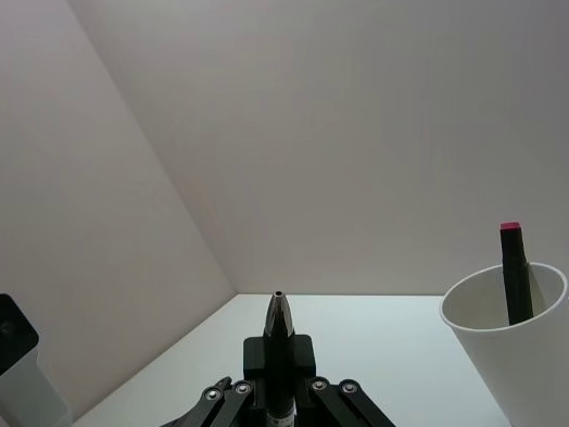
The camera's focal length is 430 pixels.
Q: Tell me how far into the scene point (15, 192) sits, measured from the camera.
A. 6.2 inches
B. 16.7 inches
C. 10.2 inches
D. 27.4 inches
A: D
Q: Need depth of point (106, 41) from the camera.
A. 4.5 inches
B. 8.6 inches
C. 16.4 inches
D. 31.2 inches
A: D
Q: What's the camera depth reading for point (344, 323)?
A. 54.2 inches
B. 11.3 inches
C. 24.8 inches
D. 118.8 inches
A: C
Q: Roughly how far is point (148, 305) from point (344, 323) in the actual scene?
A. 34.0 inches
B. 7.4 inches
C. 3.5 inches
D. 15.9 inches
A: D
